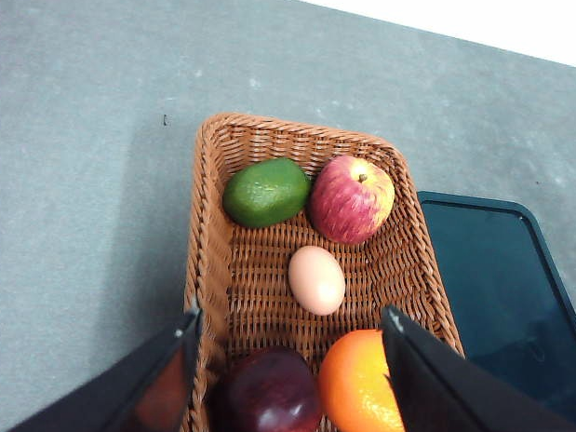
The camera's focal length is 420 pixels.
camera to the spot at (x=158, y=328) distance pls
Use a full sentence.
Measured from the camera, the spot at (x=158, y=328) is 322 mm away.
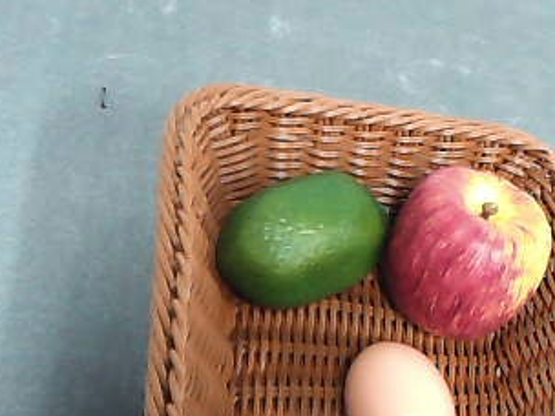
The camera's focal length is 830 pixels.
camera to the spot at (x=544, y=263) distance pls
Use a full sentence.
Measured from the camera, the spot at (x=544, y=263) is 352 mm away.
